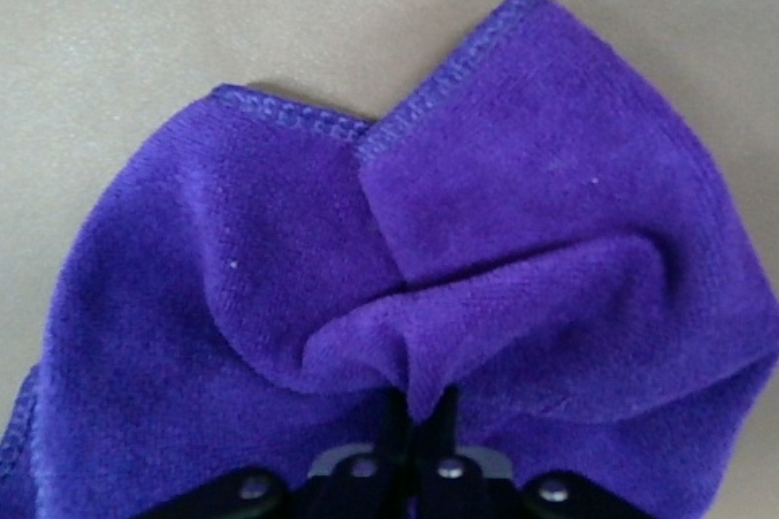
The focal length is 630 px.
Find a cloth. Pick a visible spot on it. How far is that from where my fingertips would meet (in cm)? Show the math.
Where the fingertips would meet: pixel (426, 422), depth ≈ 16.4 cm
Cloth: pixel (526, 240), depth ≈ 14.3 cm
Ahead = object depth − fingertip depth = 14.3 − 16.4 = -2.1 cm
Right of the fingertips ≈ 2.4 cm
Down from the fingertips ≈ -4.9 cm
Total distance = √(ahead² + right² + down²) = √((-2.1)² + 2.4² + (-4.9)²) = 5.8 cm
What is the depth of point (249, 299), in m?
0.142
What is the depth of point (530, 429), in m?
0.148
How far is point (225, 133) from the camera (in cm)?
14.4
